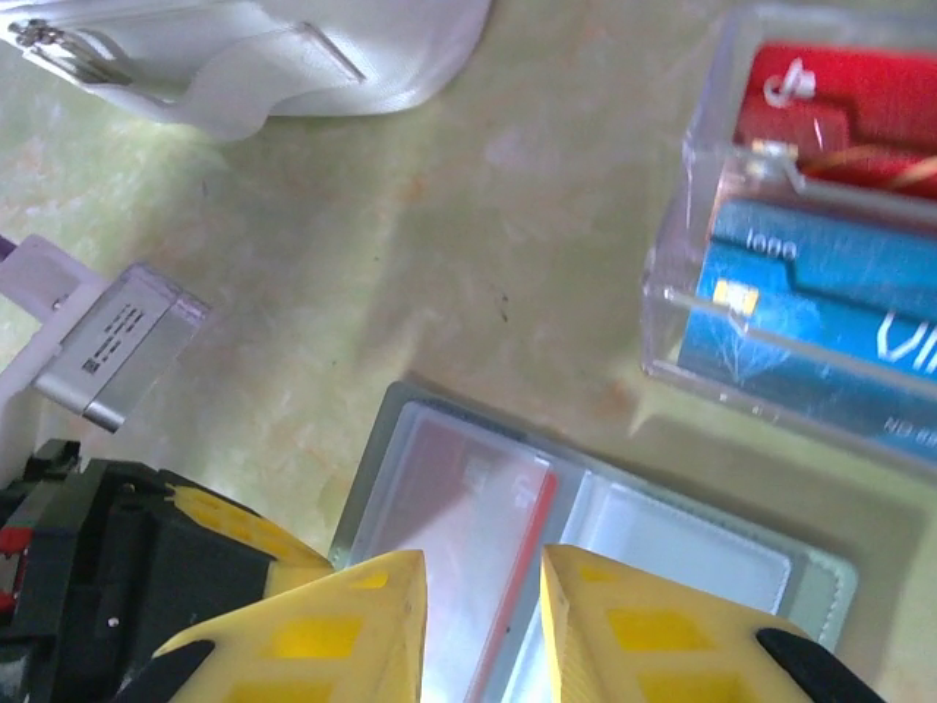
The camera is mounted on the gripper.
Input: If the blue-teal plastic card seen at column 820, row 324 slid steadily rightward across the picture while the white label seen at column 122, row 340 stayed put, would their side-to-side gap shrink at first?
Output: no
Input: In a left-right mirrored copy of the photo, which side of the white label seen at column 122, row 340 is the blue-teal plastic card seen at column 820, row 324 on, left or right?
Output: left
